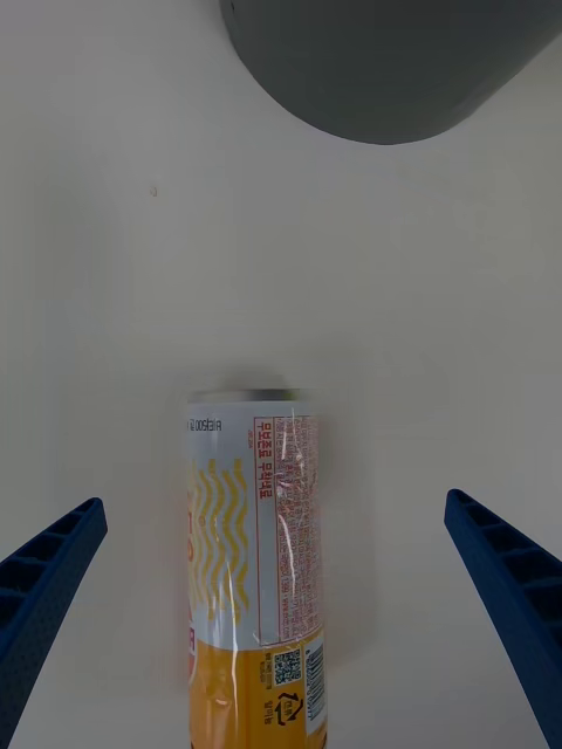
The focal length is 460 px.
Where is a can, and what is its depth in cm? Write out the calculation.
Position in the image: (256, 636)
Edge pixels: (189, 570), (320, 569)
Size in the image = sqrt((320 - 189)**2 + (570 - 569)**2) = 131 px
Real size ~ 4.8 cm
Distance from the camera = focal length * real size / size in the image = 460 * 4.8 / 131 = 16.9 cm
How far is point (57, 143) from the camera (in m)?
0.210
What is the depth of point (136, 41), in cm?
22.0
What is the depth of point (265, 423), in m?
0.160
